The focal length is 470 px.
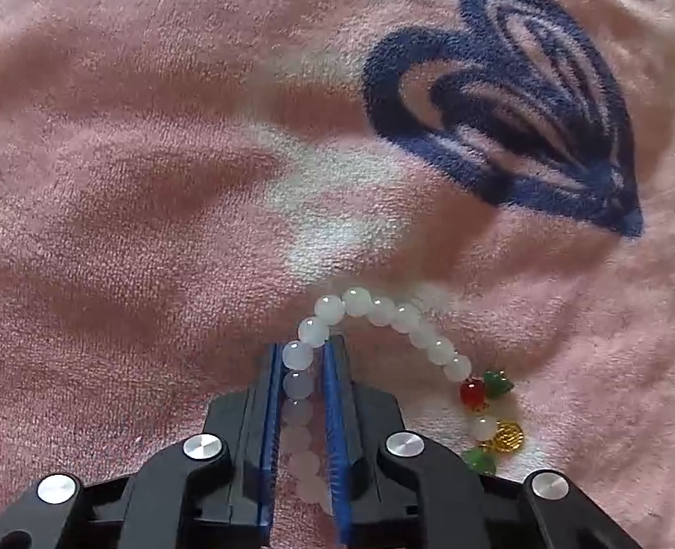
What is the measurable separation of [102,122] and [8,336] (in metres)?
0.074

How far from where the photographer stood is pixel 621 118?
0.547 ft

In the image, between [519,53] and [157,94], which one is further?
[519,53]

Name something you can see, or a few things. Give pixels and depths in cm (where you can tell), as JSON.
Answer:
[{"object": "pink bed blanket", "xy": [117, 148], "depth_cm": 12.9}, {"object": "white bead bracelet", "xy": [397, 320]}]

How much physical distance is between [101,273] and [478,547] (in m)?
0.115

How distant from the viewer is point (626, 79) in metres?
0.171

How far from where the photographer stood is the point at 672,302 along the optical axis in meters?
0.154

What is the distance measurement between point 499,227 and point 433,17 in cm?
8.5

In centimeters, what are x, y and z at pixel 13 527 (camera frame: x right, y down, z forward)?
(-4.9, 4.1, 5.3)

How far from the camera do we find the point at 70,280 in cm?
11.9

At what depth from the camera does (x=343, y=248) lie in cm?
13.5

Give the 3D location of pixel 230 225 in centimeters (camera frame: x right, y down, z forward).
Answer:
(-3.1, -1.4, 13.2)

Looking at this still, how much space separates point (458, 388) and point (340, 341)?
0.040 metres

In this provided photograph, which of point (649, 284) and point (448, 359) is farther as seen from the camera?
point (649, 284)

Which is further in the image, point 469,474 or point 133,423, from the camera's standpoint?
point 133,423

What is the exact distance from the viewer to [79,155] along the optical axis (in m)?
0.127

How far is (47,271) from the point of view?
0.118 meters

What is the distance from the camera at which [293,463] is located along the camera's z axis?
0.392 feet
